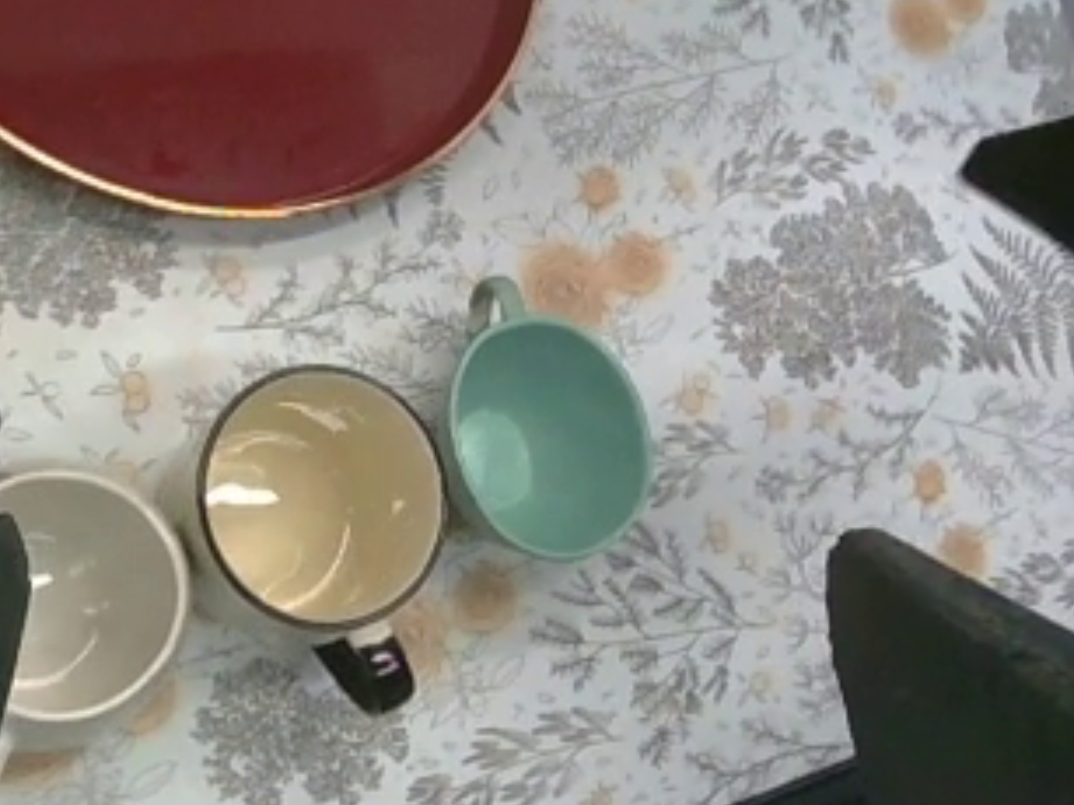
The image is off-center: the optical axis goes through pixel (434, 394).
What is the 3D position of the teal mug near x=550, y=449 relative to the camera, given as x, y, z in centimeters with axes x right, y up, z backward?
(4.9, -2.3, -57.7)
